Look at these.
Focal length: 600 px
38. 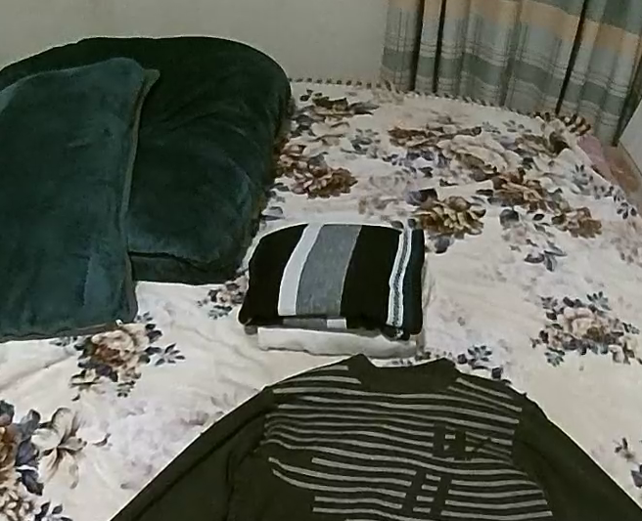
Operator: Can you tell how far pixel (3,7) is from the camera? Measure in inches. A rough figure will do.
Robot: Looking through the camera, pixel (3,7) is about 69 inches away.
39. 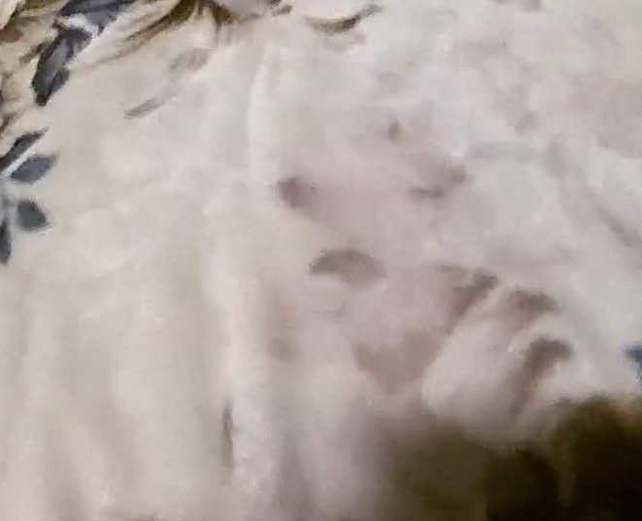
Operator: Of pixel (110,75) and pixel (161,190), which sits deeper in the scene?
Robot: Looking at pixel (110,75) and pixel (161,190), the one further back is pixel (110,75).
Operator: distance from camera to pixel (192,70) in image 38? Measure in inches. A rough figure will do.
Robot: The distance between the lens and pixel (192,70) in image 38 is 52 inches.
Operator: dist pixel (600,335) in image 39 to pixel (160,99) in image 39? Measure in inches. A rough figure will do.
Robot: The distance of pixel (600,335) in image 39 from pixel (160,99) in image 39 is about 7 inches.
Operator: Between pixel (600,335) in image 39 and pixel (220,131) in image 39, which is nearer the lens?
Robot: Comparing pixel (220,131) in image 39 with pixel (600,335) in image 39, the nearer to the camera is pixel (600,335) in image 39.
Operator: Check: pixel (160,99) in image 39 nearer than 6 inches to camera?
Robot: No.
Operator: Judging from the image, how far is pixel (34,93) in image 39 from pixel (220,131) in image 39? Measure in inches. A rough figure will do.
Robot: A string stretched from pixel (34,93) in image 39 to pixel (220,131) in image 39 would measure 4 inches.
